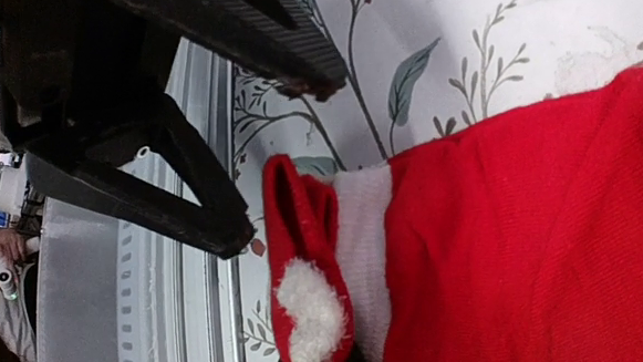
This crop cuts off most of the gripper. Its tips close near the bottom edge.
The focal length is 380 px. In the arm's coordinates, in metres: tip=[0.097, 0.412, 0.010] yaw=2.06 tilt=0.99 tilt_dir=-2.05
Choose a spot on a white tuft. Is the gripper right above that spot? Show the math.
White tuft: at (309, 300)
Where the gripper would land: (339, 349)
Offset right in the picture ~ 0.019 m (measured in the arm's xy plane; from this camera angle, the point appears left of the landing spot)
Offset up in the picture ~ 0.017 m
Picture right, in the arm's axes = (cos(yaw), sin(yaw)) = (cos(2.06), sin(2.06)) = (-0.470, 0.883)
Picture up, in the arm's axes = (-sin(yaw), cos(yaw)) = (-0.883, -0.470)
Move = offset right * picture right + offset up * picture up = 0.019 * (-0.470, 0.883) + 0.017 * (-0.883, -0.470) = (-0.024, 0.009) m
New position = tip + move = (0.097, 0.412) + (-0.024, 0.009) = (0.073, 0.421) m
Length of the move = sqrt((-0.024)**2 + 0.009**2) = 0.026 m
Lined up (within 0.02 m)? 0.026 >= 0.02, so no
